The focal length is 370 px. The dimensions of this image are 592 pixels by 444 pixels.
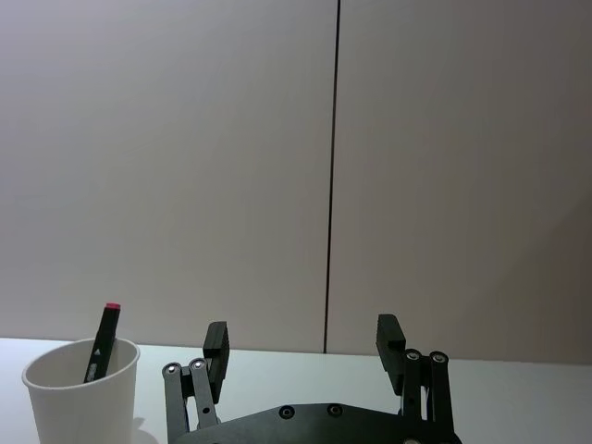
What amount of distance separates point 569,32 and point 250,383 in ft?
2.05

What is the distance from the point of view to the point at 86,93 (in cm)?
52.0

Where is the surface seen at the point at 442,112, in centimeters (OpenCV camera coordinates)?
(20.6, -15.3, 50.2)

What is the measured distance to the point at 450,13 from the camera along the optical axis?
1.584ft

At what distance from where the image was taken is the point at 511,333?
53.9cm

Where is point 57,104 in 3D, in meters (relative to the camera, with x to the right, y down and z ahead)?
(-0.342, -0.172, 0.523)

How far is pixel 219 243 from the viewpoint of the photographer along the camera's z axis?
54.8 centimetres

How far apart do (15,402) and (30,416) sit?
0.04 meters

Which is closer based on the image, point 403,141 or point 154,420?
point 154,420

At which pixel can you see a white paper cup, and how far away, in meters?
(74, 403), 0.273 meters

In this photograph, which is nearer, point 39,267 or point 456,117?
point 456,117

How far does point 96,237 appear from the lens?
55.5 cm

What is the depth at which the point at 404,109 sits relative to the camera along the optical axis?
50.6 cm

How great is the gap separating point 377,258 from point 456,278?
0.12 meters

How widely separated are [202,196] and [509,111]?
0.45 meters

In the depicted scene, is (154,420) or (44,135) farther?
(44,135)

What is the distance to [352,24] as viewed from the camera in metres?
0.49

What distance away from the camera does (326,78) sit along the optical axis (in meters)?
0.51
